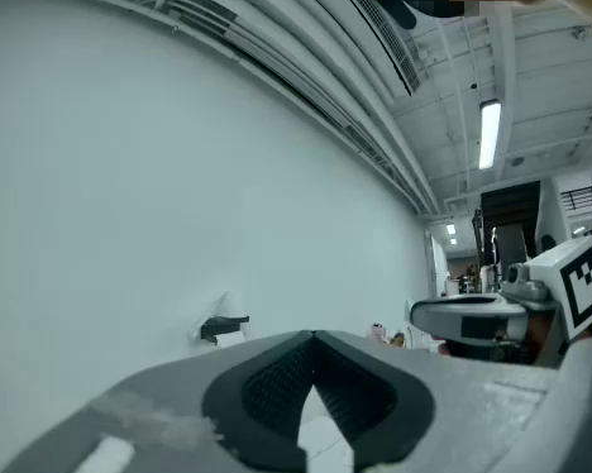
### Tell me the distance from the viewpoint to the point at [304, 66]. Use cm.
That's 101.3 centimetres.

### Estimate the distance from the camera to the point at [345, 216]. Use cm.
That's 155.2 centimetres.

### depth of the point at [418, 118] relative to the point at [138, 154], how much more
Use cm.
Approximately 105.1 centimetres.

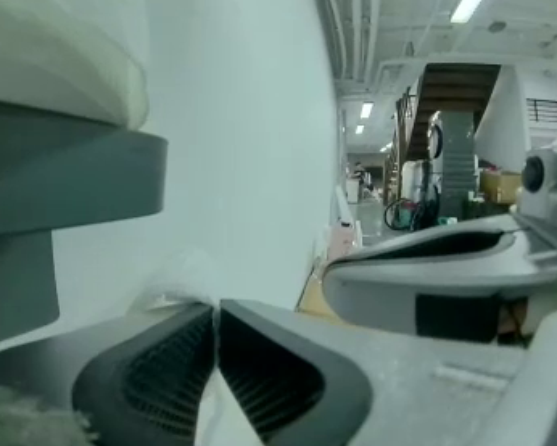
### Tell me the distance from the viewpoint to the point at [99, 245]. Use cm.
That's 12.9 centimetres.

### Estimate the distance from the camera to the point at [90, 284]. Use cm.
That's 12.6 centimetres.

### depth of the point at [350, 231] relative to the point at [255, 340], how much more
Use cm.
Approximately 101.8 centimetres.

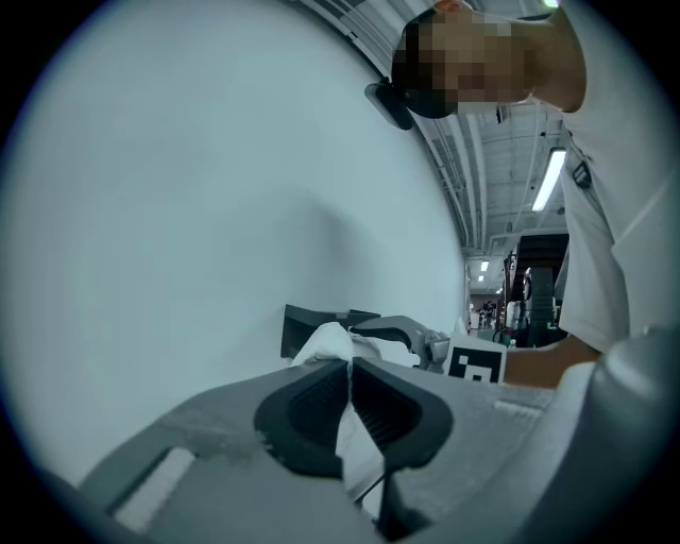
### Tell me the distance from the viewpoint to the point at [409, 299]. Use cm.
That's 67.1 centimetres.

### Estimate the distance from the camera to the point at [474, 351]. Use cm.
That's 14.1 centimetres.

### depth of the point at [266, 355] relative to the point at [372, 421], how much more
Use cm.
Approximately 16.3 centimetres.

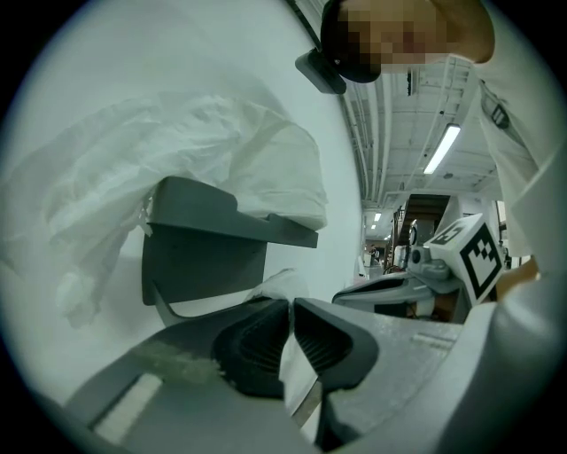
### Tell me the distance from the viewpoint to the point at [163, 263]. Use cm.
That's 10.0 centimetres.

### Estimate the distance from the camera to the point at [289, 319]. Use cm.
That's 9.8 centimetres.

